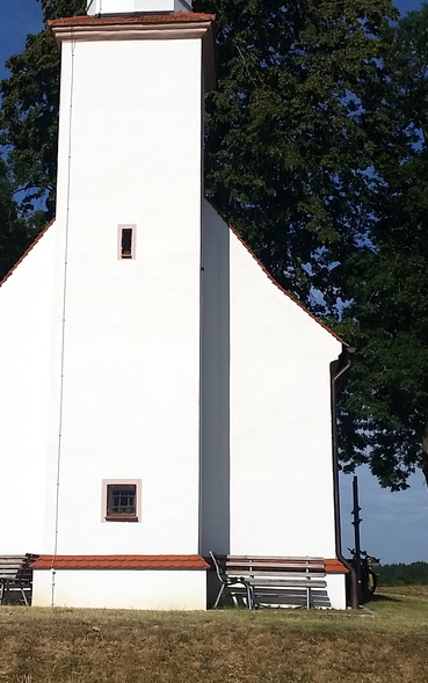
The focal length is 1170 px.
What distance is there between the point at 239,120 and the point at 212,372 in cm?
1015

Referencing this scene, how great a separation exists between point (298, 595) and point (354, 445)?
10192mm

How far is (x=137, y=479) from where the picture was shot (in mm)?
19684

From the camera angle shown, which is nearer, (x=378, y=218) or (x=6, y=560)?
(x=6, y=560)

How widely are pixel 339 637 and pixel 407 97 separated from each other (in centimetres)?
1871

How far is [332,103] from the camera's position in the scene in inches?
1158

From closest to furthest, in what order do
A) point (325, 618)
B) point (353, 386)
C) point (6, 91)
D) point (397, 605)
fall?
point (325, 618) < point (397, 605) < point (353, 386) < point (6, 91)

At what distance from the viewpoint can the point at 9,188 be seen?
32.3 m

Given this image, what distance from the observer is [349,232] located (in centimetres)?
3091

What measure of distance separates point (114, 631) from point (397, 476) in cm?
1585

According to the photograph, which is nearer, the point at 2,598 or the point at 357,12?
the point at 2,598

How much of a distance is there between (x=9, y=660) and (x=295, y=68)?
21292 millimetres

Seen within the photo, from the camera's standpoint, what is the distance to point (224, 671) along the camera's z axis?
13532mm

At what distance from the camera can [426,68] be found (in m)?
30.3

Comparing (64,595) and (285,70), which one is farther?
(285,70)

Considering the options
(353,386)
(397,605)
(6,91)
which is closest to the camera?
(397,605)

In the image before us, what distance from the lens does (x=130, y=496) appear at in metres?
19.7

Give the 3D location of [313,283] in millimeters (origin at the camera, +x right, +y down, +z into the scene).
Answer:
(2648, -1554, 31352)

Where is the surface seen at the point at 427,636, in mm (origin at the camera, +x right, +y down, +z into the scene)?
(2720, 3751, 15553)

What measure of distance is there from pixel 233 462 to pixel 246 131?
10501mm

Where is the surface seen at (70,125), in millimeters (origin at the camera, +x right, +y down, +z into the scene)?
(-2647, -3973, 21290)

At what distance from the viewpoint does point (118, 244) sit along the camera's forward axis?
20665 mm

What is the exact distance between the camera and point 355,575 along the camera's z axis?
2039 centimetres
